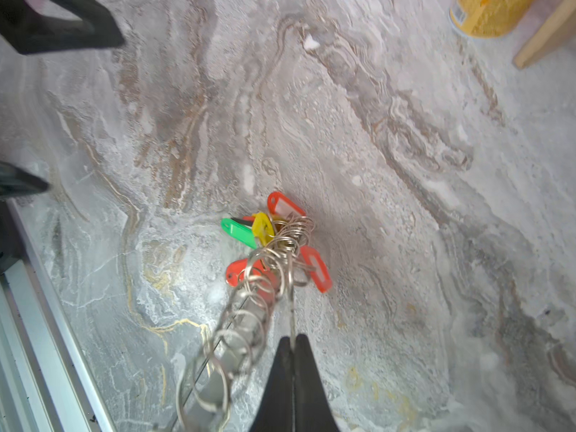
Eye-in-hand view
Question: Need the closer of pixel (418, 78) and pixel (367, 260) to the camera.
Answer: pixel (367, 260)

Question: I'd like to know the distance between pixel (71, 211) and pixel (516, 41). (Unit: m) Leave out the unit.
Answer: 0.529

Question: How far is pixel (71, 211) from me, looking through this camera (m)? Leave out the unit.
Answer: 0.284

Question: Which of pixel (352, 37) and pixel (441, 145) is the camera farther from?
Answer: pixel (352, 37)

